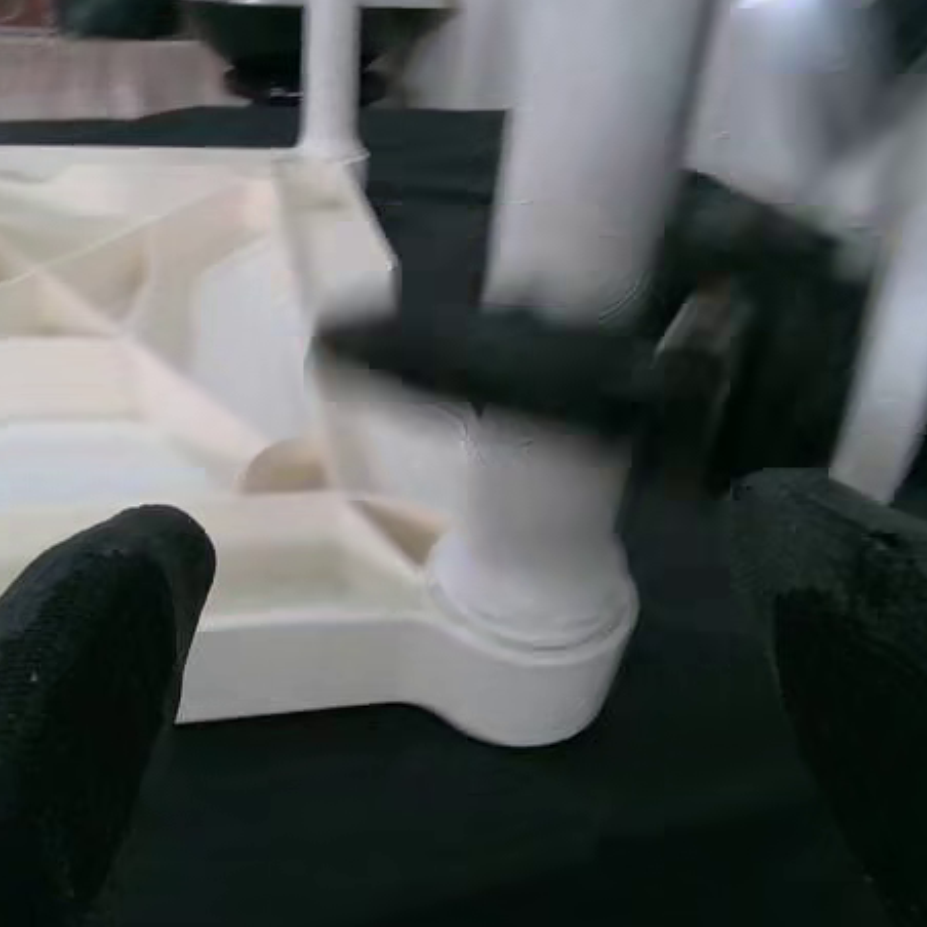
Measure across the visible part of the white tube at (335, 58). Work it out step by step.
True size ~ 4.0 cm
Edges: (304, 58), (359, 58)
Size in pixels = 359 - 304 = 55 px
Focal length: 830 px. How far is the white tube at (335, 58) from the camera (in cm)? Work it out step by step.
Depth = focal length * true size / size in pixels = 830 * 4.0 / 55 = 60.4 cm
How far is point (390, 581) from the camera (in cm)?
21.6
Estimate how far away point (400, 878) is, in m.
0.177
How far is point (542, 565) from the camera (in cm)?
19.8
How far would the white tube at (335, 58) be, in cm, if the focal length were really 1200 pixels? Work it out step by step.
Depth = focal length * true size / size in pixels = 1200 * 4.0 / 55 = 87.3 cm
